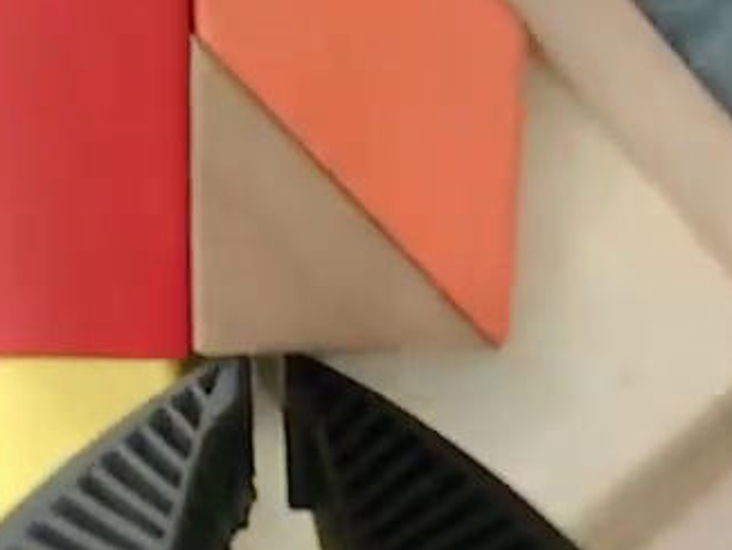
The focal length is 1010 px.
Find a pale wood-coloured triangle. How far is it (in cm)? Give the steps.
Location: (298, 271)
Endpoints: (195, 329), (341, 188)
Apparent span = √((341 − 195)² + (329 − 188)²) = 203 px
Physical span ≈ 2.3 cm
Distance = focal length × physical span ÷ apparent span = 1010 × 2.3 ÷ 203 = 11.4 cm
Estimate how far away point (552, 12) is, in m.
0.111
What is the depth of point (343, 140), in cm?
11.3
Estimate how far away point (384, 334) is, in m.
0.117
